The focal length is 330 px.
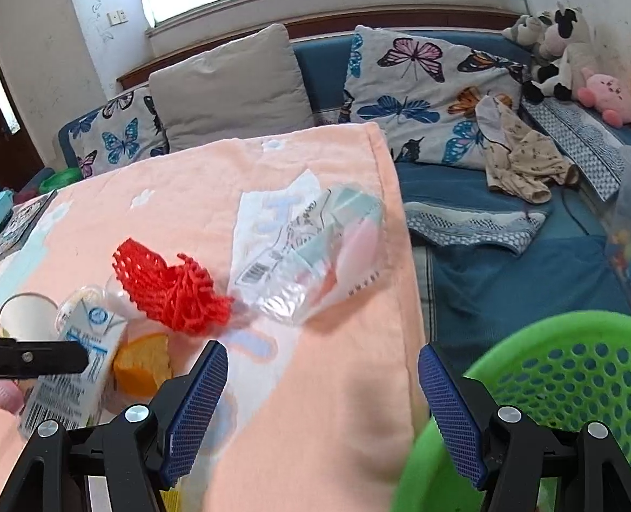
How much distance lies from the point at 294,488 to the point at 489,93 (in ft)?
3.64

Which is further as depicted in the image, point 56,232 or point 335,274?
point 56,232

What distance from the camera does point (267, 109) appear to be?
1040 mm

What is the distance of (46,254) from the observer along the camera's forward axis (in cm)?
40.8

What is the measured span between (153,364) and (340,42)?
1.13m

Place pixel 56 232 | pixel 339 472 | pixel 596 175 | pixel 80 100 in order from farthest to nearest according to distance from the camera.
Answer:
1. pixel 80 100
2. pixel 596 175
3. pixel 56 232
4. pixel 339 472

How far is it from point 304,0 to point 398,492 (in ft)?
6.42

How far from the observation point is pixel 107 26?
120.2cm

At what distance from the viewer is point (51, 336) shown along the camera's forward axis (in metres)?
0.22

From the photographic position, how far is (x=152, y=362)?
0.627ft

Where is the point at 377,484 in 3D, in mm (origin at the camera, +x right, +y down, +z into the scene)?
(33, 122, 146)

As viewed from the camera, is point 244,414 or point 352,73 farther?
point 352,73

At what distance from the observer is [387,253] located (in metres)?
0.27

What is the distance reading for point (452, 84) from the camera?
87.6 cm

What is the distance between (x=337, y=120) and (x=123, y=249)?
3.431 ft

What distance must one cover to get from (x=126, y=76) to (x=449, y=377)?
192.7 cm

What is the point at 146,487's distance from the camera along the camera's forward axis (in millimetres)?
48

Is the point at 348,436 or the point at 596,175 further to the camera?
the point at 596,175

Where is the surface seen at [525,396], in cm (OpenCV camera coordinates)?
(18.1, 12.1, 22.7)

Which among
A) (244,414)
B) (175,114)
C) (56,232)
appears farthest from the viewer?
(175,114)

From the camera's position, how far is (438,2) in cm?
129.5

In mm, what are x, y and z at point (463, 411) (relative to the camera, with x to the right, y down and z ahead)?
(39, 41, 75)

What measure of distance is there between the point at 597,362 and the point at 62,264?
61.3 centimetres
